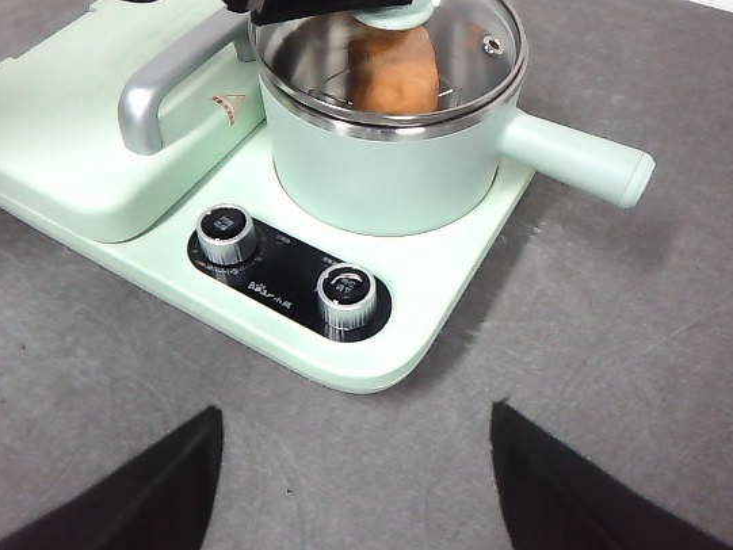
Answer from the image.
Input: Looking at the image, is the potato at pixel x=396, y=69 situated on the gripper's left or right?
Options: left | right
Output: right
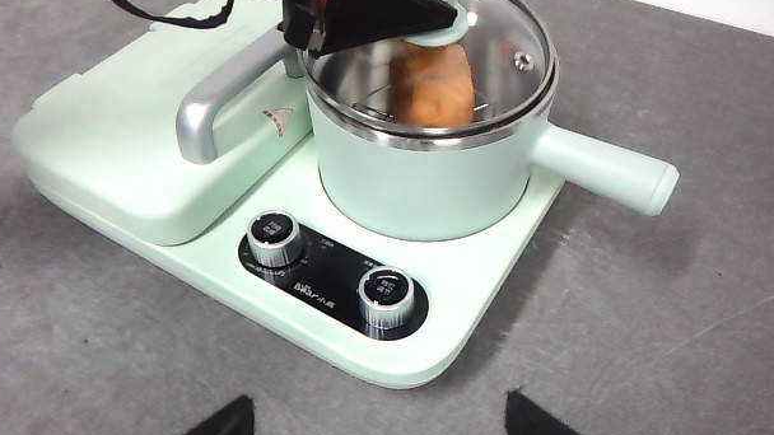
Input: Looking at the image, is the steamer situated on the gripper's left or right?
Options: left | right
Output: right
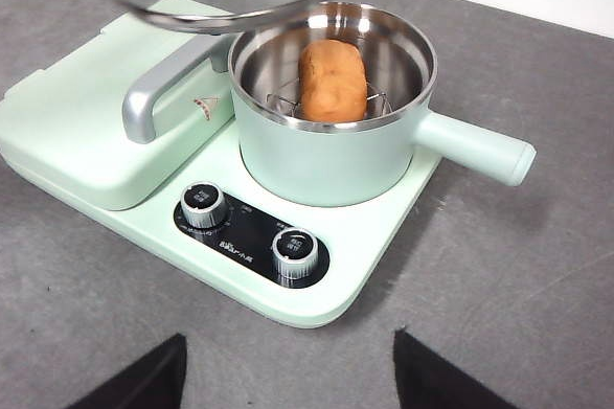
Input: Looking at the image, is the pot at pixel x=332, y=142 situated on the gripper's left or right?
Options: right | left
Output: right
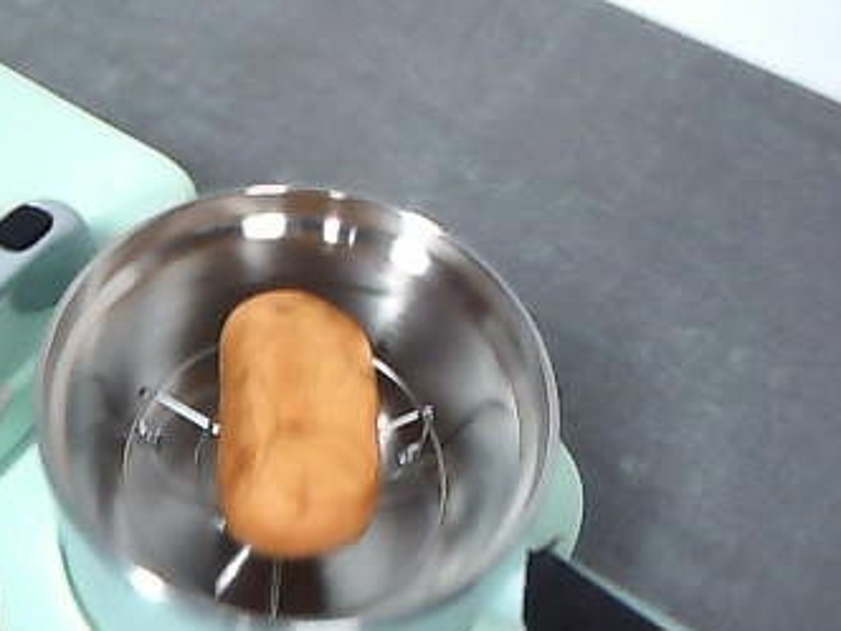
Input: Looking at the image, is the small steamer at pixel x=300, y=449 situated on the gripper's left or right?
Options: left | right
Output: right
